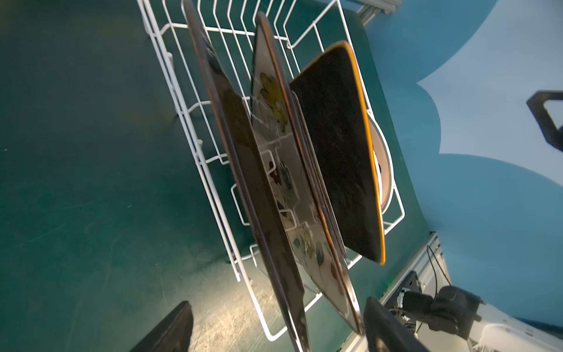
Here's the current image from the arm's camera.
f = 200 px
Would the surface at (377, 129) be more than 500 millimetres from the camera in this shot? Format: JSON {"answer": false}
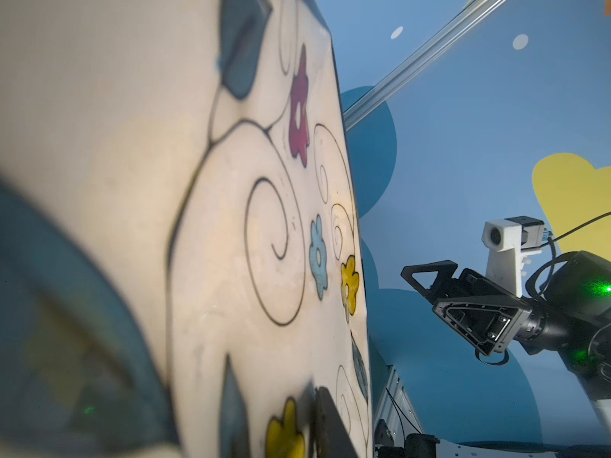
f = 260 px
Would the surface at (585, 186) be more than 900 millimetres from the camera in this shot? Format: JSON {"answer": false}
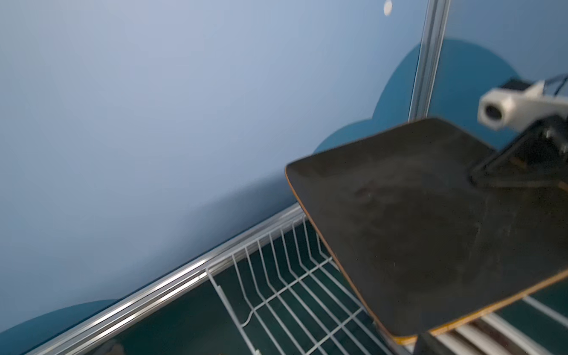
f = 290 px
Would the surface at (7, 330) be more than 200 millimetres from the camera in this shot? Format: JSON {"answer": true}
